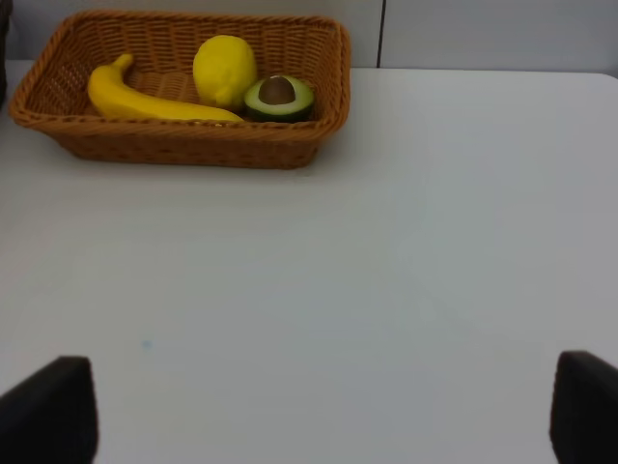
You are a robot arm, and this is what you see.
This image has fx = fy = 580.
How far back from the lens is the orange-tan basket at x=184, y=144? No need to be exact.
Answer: Its depth is about 51 centimetres.
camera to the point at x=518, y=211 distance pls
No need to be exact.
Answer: The point at x=518, y=211 sits about 51 centimetres away.
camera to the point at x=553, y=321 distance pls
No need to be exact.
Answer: The depth is 43 centimetres.
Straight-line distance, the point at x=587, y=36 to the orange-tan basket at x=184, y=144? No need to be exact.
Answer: Roughly 45 centimetres.
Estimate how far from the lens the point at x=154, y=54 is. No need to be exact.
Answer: 64 centimetres from the camera.
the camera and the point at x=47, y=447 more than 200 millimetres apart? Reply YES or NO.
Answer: NO.
